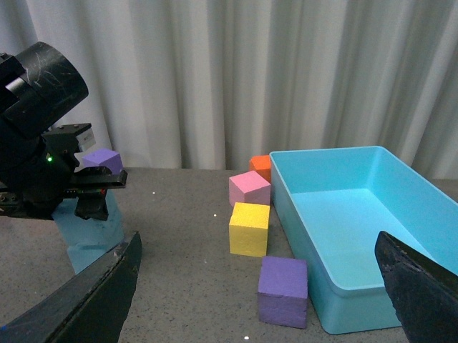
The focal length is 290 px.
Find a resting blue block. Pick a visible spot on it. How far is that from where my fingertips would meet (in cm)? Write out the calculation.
Where the fingertips would meet: at (251, 238), depth ≈ 10.0 cm
Resting blue block: at (89, 237), depth ≈ 37.7 cm
Forward = object depth − fingertip depth = 37.7 − 10.0 = 27.7 cm
Right of the fingertips ≈ -19.3 cm
Down from the fingertips ≈ 6.1 cm
Total distance = √(forward² + right² + down²) = √(27.7² + (-19.3)² + 6.1²) = 34.3 cm
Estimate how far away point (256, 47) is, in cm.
57.4
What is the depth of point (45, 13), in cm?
52.4
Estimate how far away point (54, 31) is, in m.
0.541
